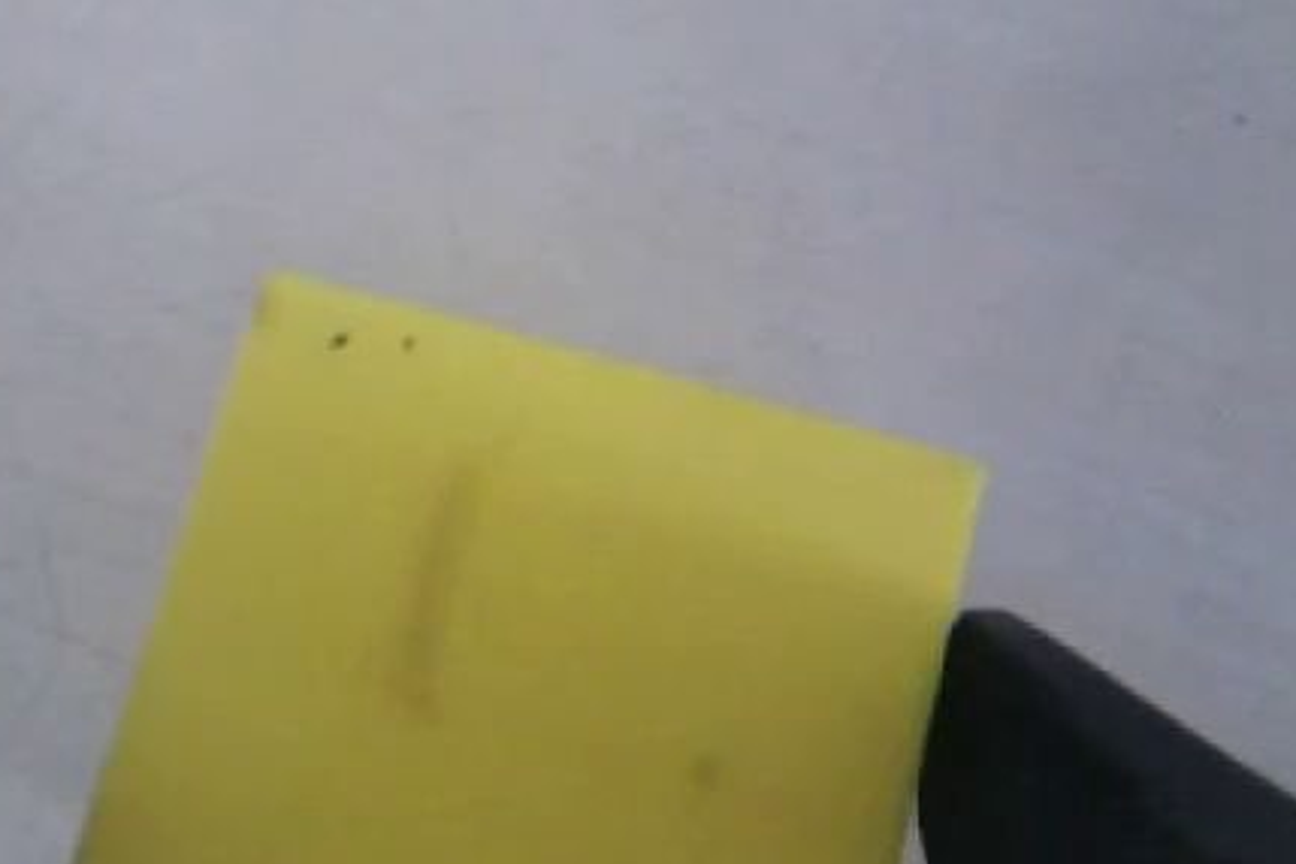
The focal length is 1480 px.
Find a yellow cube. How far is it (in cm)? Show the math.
Pixel: (509, 789)
Edges: (149, 645), (898, 848)
Apparent size = √((898 - 149)² + (848 - 645)²) = 776 px
True size ≈ 5.7 cm
Distance = focal length × true size / apparent size = 1480 × 5.7 / 776 = 10.9 cm
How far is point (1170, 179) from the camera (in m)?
0.177
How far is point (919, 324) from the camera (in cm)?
17.6
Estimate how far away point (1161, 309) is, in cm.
17.4
